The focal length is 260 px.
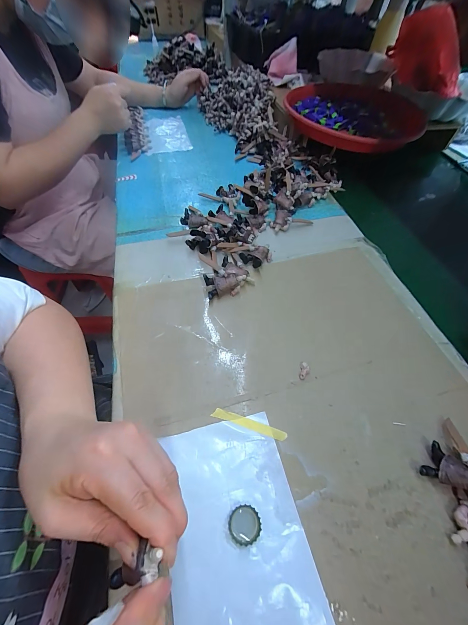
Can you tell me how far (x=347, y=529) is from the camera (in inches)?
9.21

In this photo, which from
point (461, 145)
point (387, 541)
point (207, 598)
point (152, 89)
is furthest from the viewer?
point (152, 89)

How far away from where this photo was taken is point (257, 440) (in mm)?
271

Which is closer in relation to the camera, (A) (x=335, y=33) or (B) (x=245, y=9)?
(A) (x=335, y=33)

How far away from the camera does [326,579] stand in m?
0.216

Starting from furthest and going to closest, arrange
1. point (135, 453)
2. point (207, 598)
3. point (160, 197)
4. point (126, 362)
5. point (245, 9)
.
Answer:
point (245, 9)
point (160, 197)
point (126, 362)
point (207, 598)
point (135, 453)

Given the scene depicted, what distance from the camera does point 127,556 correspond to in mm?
155

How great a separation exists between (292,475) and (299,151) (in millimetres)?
606

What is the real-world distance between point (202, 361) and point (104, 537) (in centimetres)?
18.5

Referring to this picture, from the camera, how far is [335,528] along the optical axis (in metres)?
0.234

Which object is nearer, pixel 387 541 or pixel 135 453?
pixel 135 453

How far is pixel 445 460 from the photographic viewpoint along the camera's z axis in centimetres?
24.9

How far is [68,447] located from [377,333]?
1.164ft

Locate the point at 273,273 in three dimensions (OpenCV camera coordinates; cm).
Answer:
(6.3, -6.2, 41.0)

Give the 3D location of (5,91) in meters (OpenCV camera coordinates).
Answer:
(-0.450, -0.433, 0.504)

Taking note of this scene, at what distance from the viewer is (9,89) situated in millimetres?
506

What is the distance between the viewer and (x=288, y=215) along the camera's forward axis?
18.28 inches

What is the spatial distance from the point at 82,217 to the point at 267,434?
0.678m

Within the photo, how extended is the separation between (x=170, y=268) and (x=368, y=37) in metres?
0.809

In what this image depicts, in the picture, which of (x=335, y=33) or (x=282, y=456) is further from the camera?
(x=335, y=33)

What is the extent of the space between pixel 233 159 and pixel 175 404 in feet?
1.826

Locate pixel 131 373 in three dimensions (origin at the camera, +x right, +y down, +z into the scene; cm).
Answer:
(-12.5, 7.4, 31.2)

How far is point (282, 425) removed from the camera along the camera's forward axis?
11.09 inches
